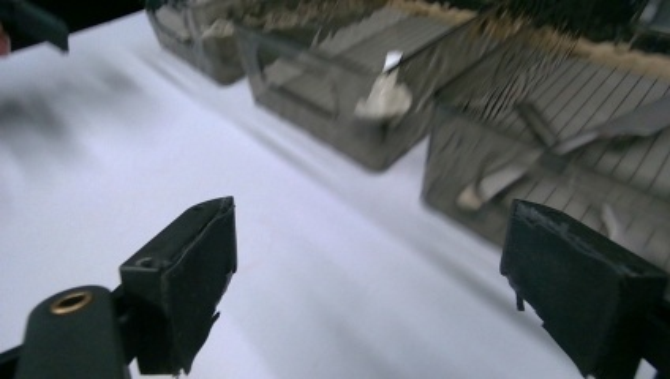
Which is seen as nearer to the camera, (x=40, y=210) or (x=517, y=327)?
(x=517, y=327)

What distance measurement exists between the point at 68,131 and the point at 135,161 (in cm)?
9.8

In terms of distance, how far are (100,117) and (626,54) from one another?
47.6 cm

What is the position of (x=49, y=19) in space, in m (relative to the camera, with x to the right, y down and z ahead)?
(-0.232, -0.139, 0.279)

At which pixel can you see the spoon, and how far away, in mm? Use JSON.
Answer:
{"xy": [383, 95], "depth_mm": 194}

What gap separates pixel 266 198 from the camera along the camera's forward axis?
0.228 metres

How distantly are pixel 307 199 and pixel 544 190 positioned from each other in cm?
13.3

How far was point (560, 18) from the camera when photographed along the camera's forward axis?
296mm

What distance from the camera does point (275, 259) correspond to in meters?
0.196

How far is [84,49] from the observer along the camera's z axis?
1.409 ft

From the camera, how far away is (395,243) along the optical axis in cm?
19.4

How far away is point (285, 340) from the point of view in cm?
16.5

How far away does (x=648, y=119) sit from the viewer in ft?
0.801

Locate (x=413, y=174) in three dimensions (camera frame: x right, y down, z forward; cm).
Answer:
(5.2, -1.0, 22.8)

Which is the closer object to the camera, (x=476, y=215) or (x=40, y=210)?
(x=476, y=215)

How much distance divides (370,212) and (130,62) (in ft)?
1.153

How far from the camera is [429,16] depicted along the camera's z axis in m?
0.403

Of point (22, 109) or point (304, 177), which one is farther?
point (22, 109)
